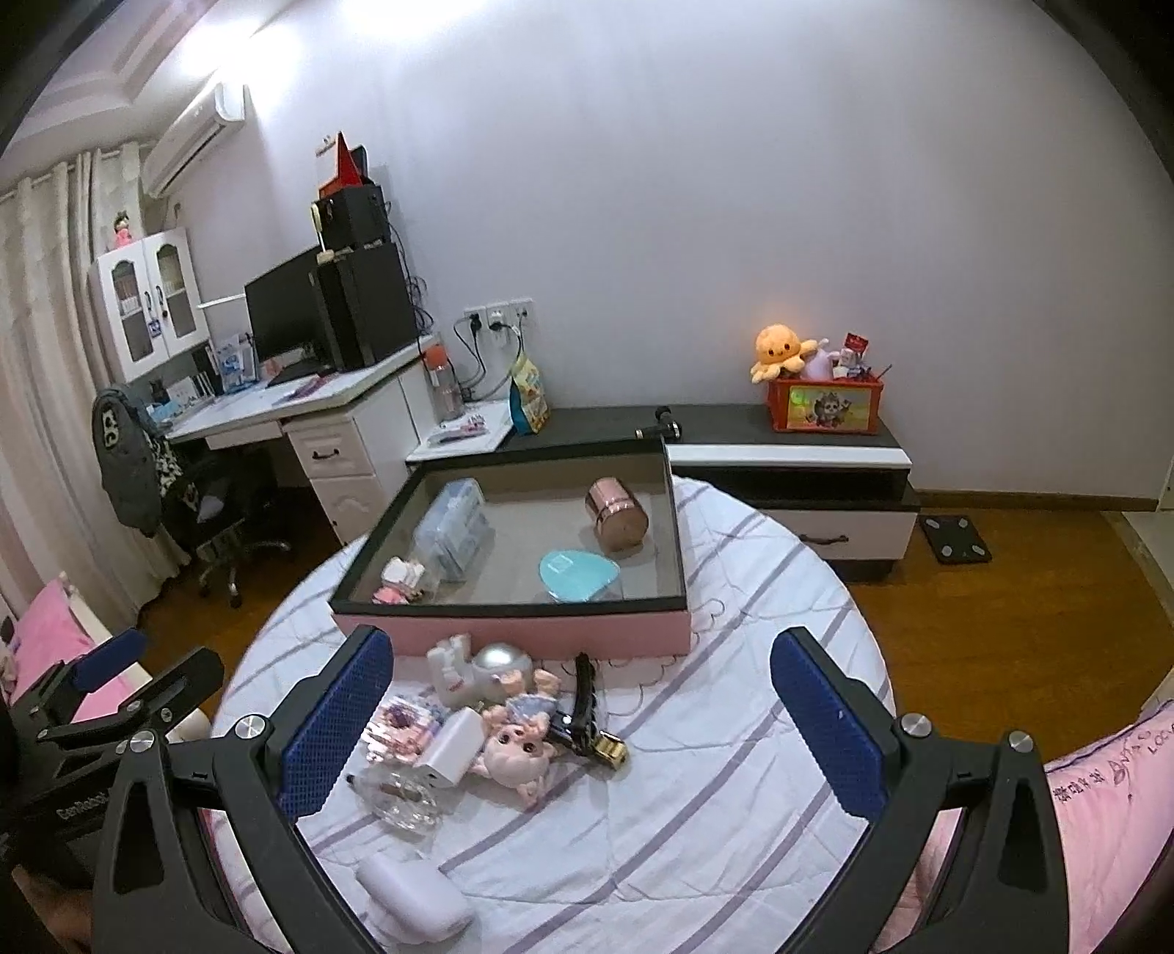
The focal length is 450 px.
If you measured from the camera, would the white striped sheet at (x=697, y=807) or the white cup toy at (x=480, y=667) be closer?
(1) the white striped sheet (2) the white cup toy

(1) the white striped sheet

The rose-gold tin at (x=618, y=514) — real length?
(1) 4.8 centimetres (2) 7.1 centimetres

(2) 7.1 centimetres

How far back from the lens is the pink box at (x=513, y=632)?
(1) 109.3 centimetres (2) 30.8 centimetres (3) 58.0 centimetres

(2) 30.8 centimetres

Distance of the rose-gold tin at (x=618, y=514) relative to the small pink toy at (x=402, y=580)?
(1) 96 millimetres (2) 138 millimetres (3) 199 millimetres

(3) 199 millimetres

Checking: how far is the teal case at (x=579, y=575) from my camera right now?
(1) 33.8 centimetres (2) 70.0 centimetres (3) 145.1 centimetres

(1) 33.8 centimetres

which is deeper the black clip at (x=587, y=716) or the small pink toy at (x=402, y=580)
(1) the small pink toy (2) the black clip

(1) the small pink toy

